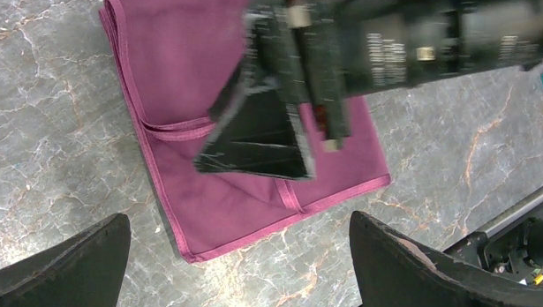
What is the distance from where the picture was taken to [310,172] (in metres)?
0.221

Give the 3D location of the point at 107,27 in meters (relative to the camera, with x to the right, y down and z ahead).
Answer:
(-0.138, -0.106, 0.315)

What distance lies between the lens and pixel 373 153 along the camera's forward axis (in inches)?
17.14

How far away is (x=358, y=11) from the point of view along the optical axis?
0.190 meters

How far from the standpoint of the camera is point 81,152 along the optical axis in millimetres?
299

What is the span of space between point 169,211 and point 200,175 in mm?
42

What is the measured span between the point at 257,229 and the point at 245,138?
163 mm

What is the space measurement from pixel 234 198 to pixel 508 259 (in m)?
0.384

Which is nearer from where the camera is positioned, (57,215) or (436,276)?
(436,276)

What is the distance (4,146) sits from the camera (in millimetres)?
274

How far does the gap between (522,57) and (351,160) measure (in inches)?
9.38

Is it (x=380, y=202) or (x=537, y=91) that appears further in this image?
(x=537, y=91)

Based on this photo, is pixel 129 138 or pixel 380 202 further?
pixel 380 202

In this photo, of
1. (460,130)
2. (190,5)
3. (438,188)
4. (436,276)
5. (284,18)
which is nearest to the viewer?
(436,276)

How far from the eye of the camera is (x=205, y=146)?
23.3 centimetres

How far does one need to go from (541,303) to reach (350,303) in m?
0.370

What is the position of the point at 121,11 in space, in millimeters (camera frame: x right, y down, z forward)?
(-126, -119, 315)

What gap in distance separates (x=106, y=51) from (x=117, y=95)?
0.127 ft

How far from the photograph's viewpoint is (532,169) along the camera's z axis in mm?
580

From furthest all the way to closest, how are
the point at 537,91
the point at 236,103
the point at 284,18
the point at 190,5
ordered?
the point at 537,91
the point at 190,5
the point at 236,103
the point at 284,18

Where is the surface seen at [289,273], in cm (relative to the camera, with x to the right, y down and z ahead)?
(1.7, 11.9, 37.4)

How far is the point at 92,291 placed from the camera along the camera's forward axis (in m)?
0.105

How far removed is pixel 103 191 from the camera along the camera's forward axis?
0.996 feet
